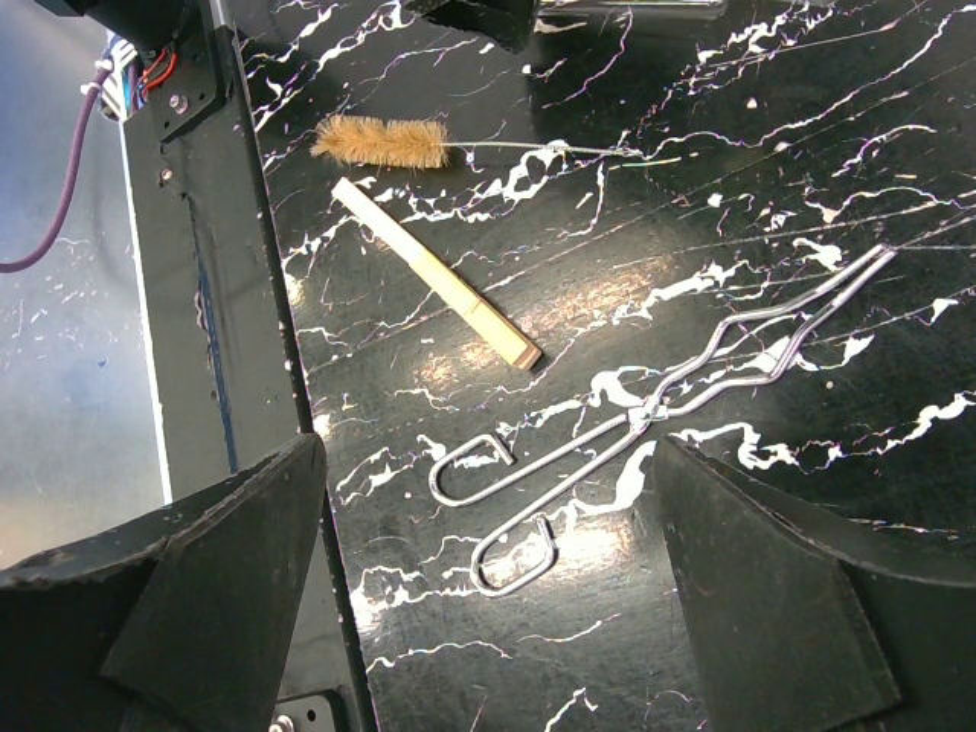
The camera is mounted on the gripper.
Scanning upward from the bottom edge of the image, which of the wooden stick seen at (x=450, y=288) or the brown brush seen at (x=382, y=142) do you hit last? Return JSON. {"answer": "the brown brush"}
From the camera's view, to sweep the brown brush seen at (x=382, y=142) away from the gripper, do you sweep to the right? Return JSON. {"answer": "no"}
